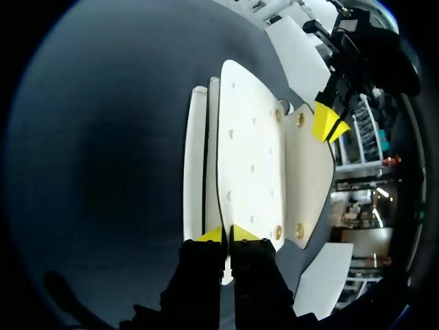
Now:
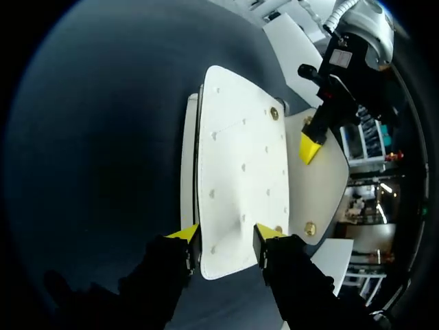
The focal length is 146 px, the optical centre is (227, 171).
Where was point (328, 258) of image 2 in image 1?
[328, 263]
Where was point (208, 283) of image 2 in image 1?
hidden
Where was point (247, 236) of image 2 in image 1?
hidden
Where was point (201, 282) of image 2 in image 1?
hidden
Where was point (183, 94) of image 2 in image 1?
[187, 89]
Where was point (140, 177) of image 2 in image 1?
[139, 177]
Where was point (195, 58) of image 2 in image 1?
[201, 55]
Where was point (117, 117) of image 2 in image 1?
[116, 110]
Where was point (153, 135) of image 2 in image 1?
[155, 130]
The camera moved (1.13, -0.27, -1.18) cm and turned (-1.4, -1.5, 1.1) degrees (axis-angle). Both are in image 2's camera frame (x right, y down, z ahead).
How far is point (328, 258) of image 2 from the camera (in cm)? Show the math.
Same point in image 1: (328, 263)
Lens distortion: too large to triangulate
Depth by eye ≈ 33.6 cm
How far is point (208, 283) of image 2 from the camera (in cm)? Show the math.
Same point in image 1: hidden, so can't triangulate
Depth by eye ≈ 16.1 cm
